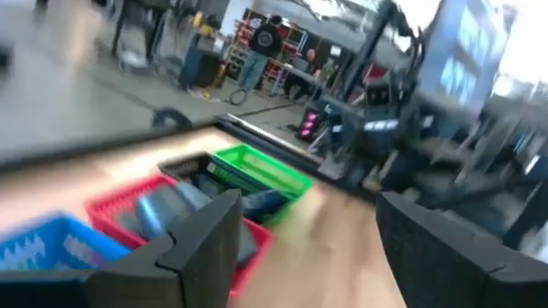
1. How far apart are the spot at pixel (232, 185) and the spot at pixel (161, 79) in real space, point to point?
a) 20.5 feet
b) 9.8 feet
b
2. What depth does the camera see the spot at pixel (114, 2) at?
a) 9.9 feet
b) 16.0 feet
a
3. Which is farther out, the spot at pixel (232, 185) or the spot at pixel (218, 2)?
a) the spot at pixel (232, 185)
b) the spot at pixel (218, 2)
b
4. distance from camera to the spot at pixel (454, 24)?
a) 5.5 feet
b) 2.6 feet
b
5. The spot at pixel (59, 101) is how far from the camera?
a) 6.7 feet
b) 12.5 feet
a
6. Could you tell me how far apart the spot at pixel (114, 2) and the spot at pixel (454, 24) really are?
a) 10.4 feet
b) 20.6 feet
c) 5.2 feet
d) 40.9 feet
a
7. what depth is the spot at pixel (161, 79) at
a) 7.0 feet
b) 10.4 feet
b
